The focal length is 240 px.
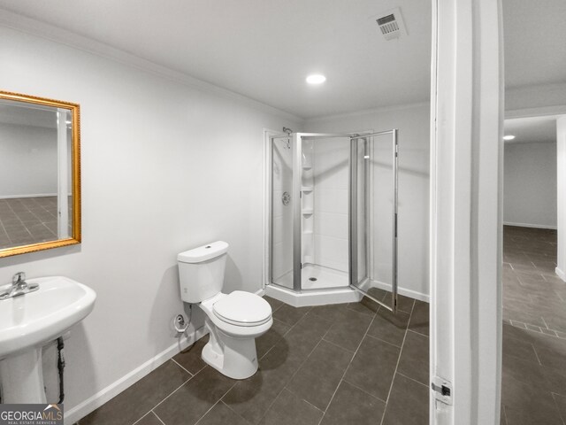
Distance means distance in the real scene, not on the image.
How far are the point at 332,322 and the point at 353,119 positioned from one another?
251 cm

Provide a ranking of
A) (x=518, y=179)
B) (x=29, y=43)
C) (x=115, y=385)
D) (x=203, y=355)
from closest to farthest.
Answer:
1. (x=29, y=43)
2. (x=115, y=385)
3. (x=203, y=355)
4. (x=518, y=179)

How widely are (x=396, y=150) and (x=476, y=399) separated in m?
2.19

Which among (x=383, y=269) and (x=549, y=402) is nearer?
(x=549, y=402)

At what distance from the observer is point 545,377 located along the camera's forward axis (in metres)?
1.49

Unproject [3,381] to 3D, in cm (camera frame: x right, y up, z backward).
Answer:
(-130, -79, -112)

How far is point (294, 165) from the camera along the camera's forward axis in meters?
2.80

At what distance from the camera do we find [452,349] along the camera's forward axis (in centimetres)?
48

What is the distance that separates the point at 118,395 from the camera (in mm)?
1664

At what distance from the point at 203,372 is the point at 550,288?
10.7 ft

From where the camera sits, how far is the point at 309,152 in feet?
11.1

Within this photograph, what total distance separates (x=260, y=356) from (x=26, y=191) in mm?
1924

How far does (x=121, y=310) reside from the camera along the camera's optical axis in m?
1.70

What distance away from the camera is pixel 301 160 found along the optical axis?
2.80m

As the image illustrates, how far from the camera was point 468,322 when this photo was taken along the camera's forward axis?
0.46 metres

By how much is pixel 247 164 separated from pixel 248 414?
2169 mm

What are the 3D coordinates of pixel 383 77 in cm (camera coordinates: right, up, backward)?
(86, 116, -208)

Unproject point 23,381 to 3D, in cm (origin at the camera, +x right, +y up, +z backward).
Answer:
(-123, -80, -115)

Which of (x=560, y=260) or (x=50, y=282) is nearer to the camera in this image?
(x=50, y=282)

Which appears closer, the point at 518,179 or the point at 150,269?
the point at 150,269

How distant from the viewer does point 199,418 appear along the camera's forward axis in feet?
4.91

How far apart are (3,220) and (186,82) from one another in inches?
59.4

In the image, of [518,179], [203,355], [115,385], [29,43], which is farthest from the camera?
[518,179]
